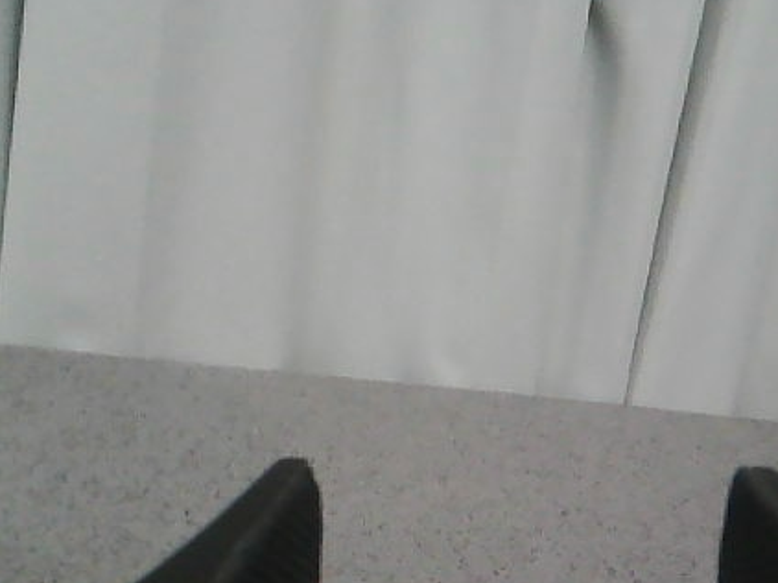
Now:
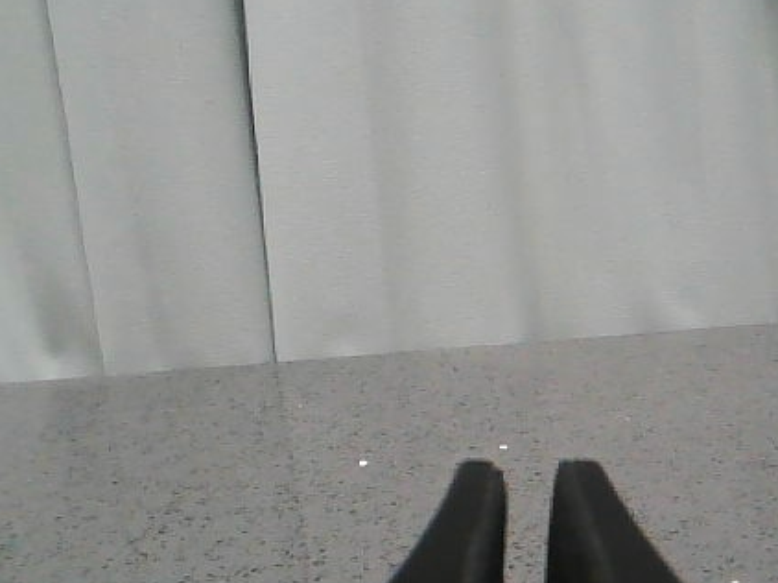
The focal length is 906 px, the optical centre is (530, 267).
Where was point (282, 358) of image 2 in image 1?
[1, 340]
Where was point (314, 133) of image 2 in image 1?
[87, 111]
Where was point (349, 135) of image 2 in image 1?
[128, 122]
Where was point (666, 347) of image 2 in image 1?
[422, 407]
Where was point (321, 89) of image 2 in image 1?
[105, 66]
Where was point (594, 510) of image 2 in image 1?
on the gripper
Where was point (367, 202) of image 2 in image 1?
[135, 196]
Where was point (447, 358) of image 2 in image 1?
[191, 377]
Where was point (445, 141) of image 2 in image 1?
[238, 152]
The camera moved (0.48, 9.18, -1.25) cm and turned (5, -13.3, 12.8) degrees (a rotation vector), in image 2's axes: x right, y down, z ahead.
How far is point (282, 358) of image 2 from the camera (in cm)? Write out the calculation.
In image 1: (1, 340)
Lens distortion: small
Corrected for the turn = (1, 340) rotated by (-5, 13.3, -12.8) degrees = (281, 494)
Shift in y = 494 - 358 = 136 px
Pixels from centre = 494 - 267 = 227 px
Depth = (focal length * move down - pixels from centre * move ahead) / shift = (906 * 9.18 - 227 * (-1.25)) / 136 = (8317.08 - (-283.75)) / 136 = 8600.83 / 136 = 63.2 cm
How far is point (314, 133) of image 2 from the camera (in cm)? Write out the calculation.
In image 1: (87, 111)
Lens distortion: small
Corrected for the turn = (87, 111) rotated by (-5, 13.3, -12.8) degrees = (313, 271)
Shift in y = 271 - 133 = 138 px
Pixels from centre = 271 - 267 = 4 px
Depth = (focal length * move down - pixels from centre * move ahead) / shift = (906 * 9.18 - 4 * (-1.25)) / 138 = (8317.08 - (-5)) / 138 = 8322.08 / 138 = 60.3 cm
